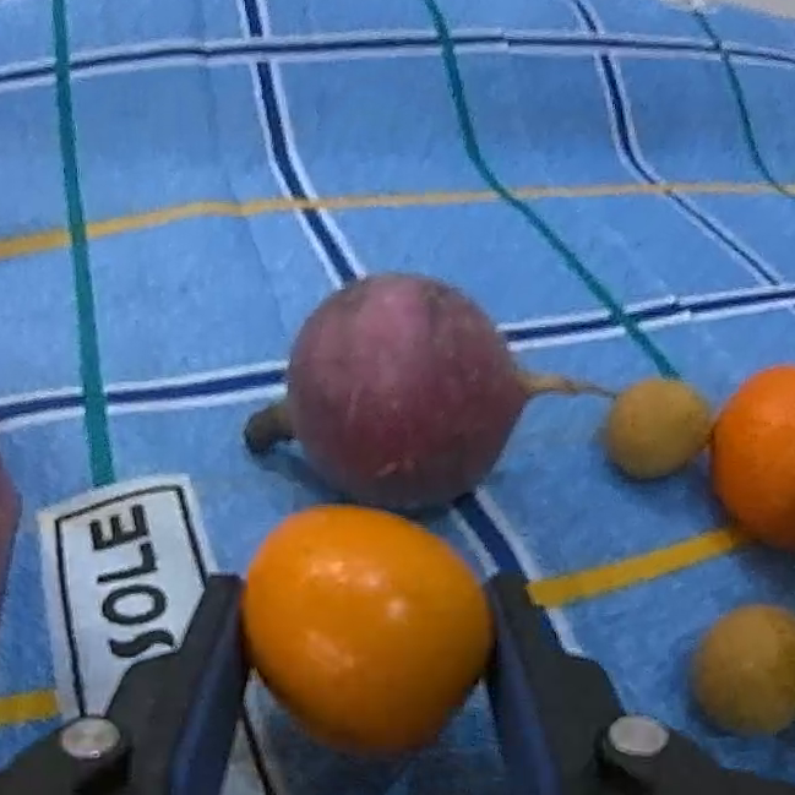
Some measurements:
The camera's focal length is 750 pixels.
<question>For a 2 centimetres opening, is the small orange fruit near (369, 629) narrow enough? True or false?</question>
<answer>false</answer>
<question>So how far away from us is the small yellowish fruit near (662, 418) in this picture? [cm] No need to be exact.</question>
<answer>approximately 17 centimetres</answer>
<question>Which object lies further away from the lens, the blue checked cloth near (620, 169) or the small orange fruit near (369, 629)?</question>
<answer>the blue checked cloth</answer>
